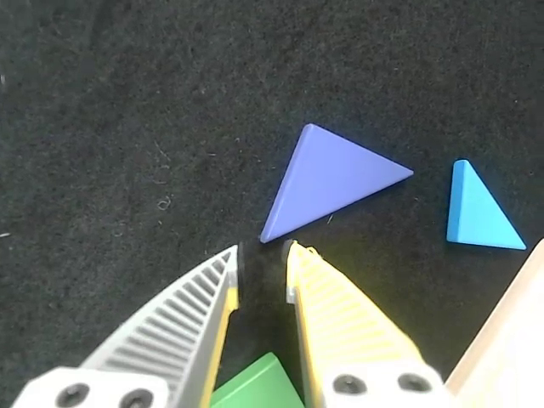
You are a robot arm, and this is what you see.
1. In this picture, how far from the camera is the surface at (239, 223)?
149 mm.
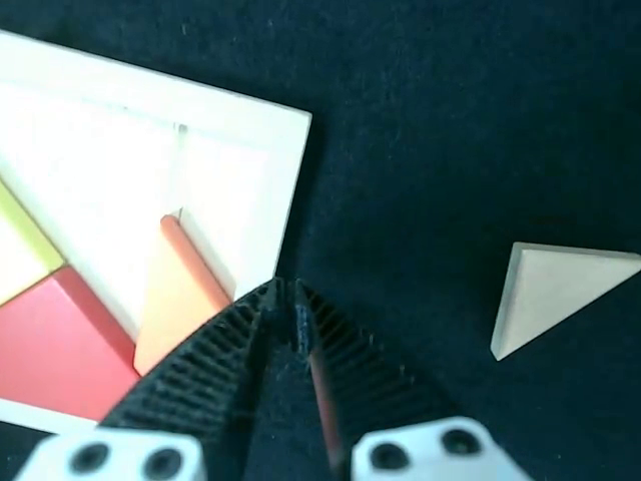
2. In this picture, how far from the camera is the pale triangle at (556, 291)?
128 mm.
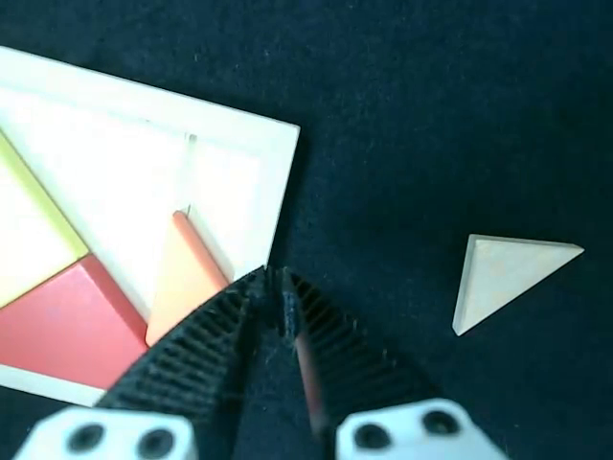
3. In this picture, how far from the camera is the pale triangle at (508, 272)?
145 mm.
